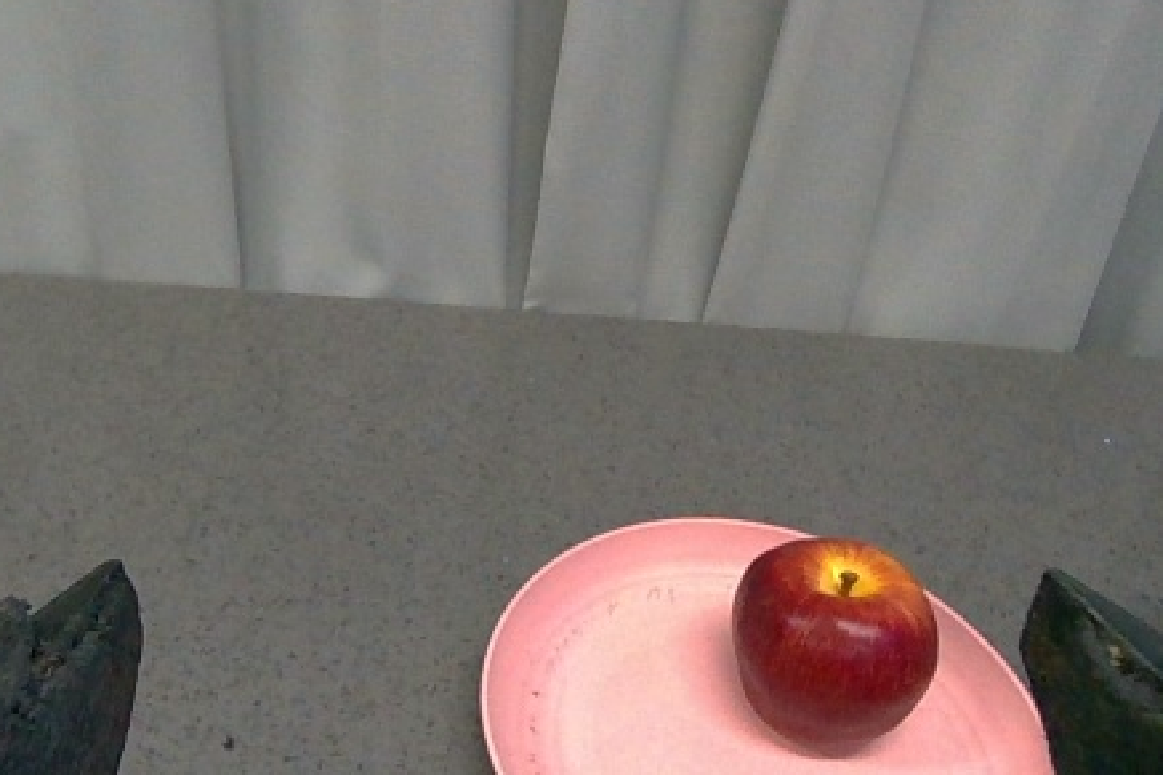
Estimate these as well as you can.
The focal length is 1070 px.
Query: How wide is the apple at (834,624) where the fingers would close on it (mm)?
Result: That'd be about 75 mm.
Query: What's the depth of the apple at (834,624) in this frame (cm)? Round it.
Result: 40 cm or so.
